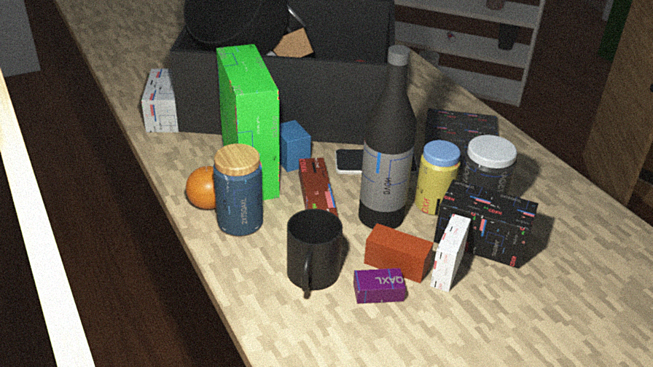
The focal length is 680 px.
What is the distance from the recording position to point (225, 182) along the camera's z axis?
1002 mm

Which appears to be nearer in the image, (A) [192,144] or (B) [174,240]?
(A) [192,144]

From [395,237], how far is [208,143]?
0.446m

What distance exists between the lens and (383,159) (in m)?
1.008

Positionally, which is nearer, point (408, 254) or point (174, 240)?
point (408, 254)

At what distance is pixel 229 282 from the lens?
3.245 feet

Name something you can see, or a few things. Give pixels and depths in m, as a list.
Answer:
- box (159, 103): 1.259 m
- block (398, 252): 0.986 m
- bottle (388, 148): 0.995 m

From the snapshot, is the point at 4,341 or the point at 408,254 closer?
the point at 408,254

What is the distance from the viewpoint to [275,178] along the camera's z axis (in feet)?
3.683

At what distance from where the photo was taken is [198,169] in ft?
3.610

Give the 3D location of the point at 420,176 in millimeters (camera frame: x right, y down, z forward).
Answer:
(152, -11, 1102)

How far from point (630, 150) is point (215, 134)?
134.6 cm

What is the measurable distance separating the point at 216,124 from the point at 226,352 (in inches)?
27.23

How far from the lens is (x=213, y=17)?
132.2 centimetres

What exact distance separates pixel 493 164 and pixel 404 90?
19.9 cm

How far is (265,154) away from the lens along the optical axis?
108.7 cm

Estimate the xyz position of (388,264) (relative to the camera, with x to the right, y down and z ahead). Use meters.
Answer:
(0.093, 0.121, 1.008)

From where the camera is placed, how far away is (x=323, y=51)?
1495 millimetres
